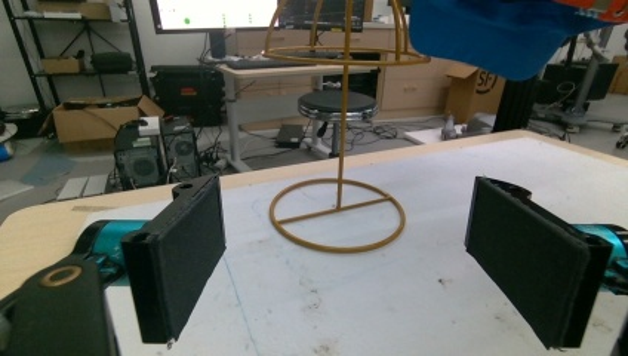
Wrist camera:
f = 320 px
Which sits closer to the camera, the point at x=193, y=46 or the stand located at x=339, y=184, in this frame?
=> The stand located at x=339, y=184.
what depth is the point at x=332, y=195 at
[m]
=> Approx. 0.432 meters.
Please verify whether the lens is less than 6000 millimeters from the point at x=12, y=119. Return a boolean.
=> True
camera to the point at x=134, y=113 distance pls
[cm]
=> Approx. 224.1 centimeters.
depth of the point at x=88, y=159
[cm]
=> Approx. 215.8 centimeters.
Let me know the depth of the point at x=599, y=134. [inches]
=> Approx. 117.9 inches.
